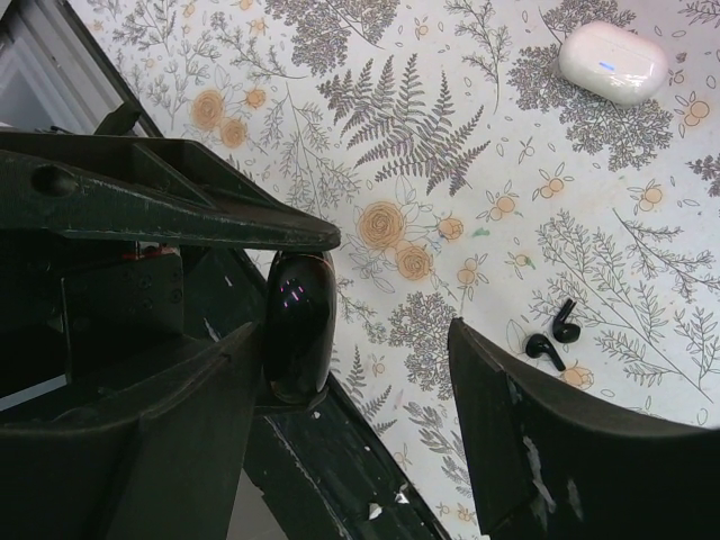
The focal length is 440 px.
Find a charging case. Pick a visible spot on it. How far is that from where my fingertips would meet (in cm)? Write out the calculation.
Where the fingertips would meet: pixel (356, 331), depth ≈ 14.9 cm
Charging case: pixel (609, 61), depth ≈ 28.1 cm
Ahead = object depth - fingertip depth = 28.1 - 14.9 = 13.2 cm
Right of the fingertips ≈ 16.1 cm
Down from the fingertips ≈ -15.6 cm
Total distance = sqrt(ahead^2 + right^2 + down^2) = sqrt(13.2^2 + 16.1^2 + (-15.6)^2) = 26.0 cm
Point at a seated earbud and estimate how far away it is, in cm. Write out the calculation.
Position in the image: (566, 332)
Opposite edges: (566, 300), (566, 343)
Size in the image = 343 - 300 = 43 px
Real size ≈ 3.0 cm
Distance from the camera = focal length * real size / size in the image = 440 * 3.0 / 43 = 30.7 cm
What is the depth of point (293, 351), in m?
0.138
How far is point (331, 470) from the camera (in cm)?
38.1
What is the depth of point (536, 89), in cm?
32.0
